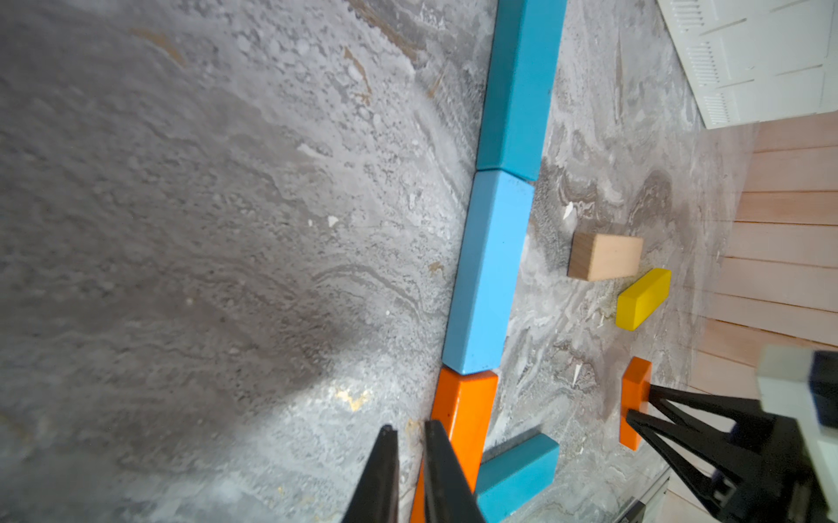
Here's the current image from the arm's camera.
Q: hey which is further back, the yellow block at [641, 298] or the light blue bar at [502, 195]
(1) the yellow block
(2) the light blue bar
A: (1)
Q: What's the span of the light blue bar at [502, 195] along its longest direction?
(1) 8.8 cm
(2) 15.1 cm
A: (1)
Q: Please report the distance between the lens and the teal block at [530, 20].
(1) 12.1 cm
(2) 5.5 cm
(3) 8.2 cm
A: (1)
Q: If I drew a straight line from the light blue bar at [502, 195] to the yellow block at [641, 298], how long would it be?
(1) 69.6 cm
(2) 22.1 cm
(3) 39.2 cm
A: (2)
